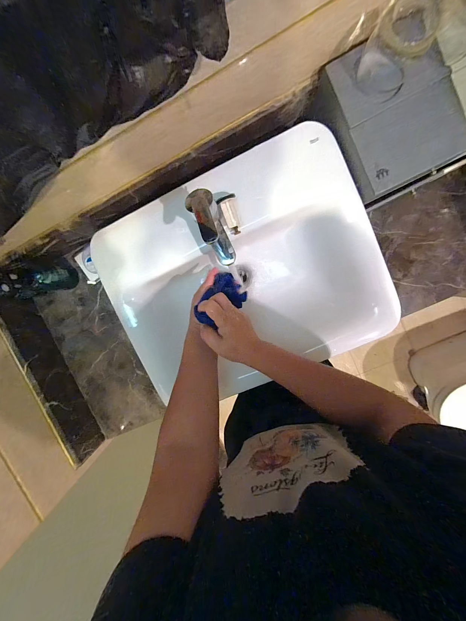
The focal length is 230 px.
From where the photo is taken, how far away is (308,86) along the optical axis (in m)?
0.42

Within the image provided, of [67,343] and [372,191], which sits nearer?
[372,191]

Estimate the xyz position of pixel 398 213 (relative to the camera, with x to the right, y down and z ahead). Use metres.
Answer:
(0.369, -0.216, 0.514)

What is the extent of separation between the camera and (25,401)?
1.692 feet

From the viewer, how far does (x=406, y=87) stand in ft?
1.23

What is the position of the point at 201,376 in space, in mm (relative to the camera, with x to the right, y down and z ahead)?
(-55, 116, 407)

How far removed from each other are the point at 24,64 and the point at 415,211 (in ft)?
2.13

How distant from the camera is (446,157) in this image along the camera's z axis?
39.9 centimetres

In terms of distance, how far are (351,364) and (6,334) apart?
53.37 inches

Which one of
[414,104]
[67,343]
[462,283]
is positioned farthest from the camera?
[67,343]

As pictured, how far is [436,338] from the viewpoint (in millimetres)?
1148

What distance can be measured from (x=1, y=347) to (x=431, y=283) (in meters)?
0.98

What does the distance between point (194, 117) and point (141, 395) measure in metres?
0.63

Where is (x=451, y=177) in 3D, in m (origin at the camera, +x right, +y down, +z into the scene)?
(0.458, -0.278, 0.484)

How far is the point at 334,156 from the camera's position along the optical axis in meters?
0.43

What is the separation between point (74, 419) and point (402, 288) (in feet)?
2.86

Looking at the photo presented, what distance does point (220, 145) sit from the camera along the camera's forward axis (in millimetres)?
458

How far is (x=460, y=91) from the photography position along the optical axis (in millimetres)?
370

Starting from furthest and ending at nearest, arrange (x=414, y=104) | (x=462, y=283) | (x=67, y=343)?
(x=67, y=343) > (x=462, y=283) > (x=414, y=104)

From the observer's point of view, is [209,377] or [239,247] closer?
[209,377]

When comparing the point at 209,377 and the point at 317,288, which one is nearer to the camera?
the point at 209,377

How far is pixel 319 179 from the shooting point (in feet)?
1.46

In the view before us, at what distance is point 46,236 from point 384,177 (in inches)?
26.06
